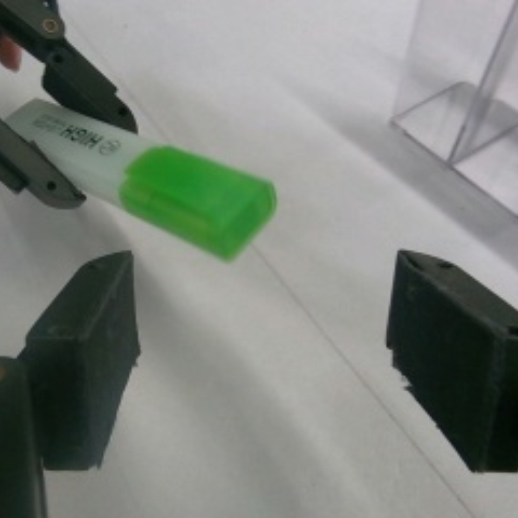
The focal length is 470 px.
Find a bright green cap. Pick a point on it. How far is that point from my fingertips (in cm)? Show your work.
Where the fingertips would meet: at (258, 285), depth ≈ 11.2 cm
Bright green cap: at (197, 201), depth ≈ 12.5 cm
Forward = object depth − fingertip depth = 12.5 − 11.2 = 1.3 cm
Right of the fingertips ≈ -1.5 cm
Down from the fingertips ≈ -2.2 cm
Distance = √(forward² + right² + down²) = √(1.3² + (-1.5)² + (-2.2)²) = 3.0 cm
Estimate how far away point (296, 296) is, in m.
0.198
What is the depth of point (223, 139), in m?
0.258
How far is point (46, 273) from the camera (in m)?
0.219
